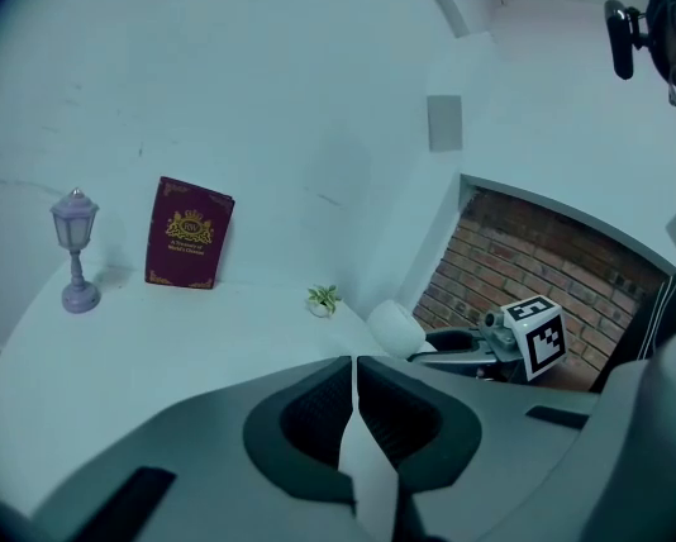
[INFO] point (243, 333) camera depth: 14 in
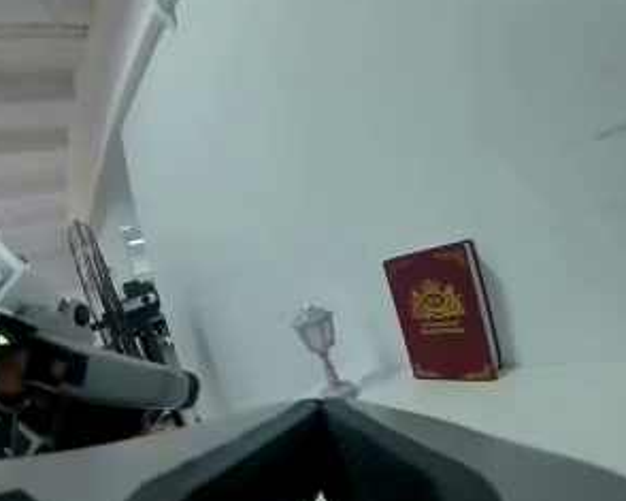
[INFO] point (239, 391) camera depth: 47 in
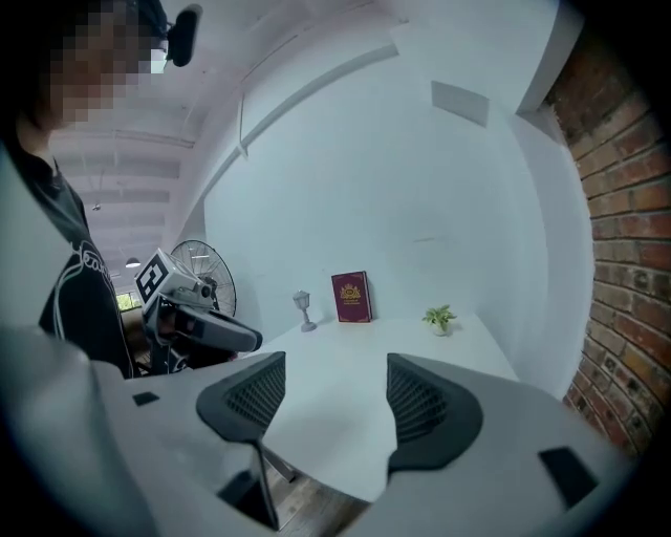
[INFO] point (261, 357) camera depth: 4 in
